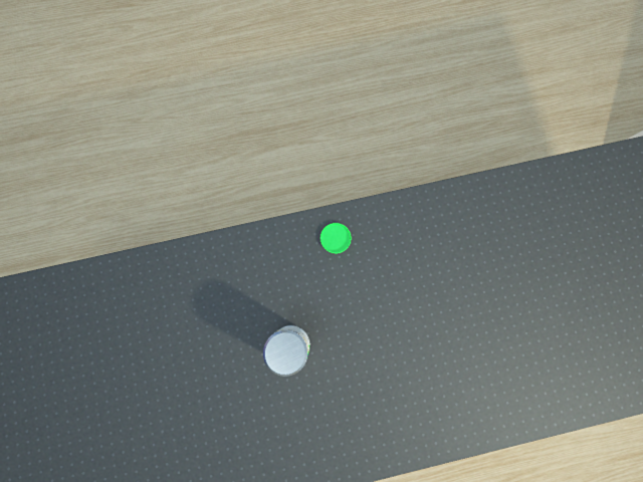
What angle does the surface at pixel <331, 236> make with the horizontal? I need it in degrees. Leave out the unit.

0

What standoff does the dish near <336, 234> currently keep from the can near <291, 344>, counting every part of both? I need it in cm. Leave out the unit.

16.1

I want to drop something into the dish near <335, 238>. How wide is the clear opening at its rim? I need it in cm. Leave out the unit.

5.9

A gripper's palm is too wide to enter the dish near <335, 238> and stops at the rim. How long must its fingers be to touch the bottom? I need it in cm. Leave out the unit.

0.7

